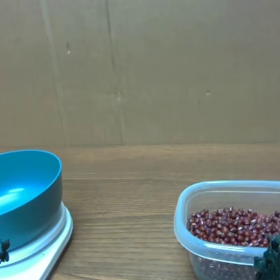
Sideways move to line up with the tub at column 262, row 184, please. right 15.4 cm
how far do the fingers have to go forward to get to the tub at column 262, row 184 roughly 21.1 cm
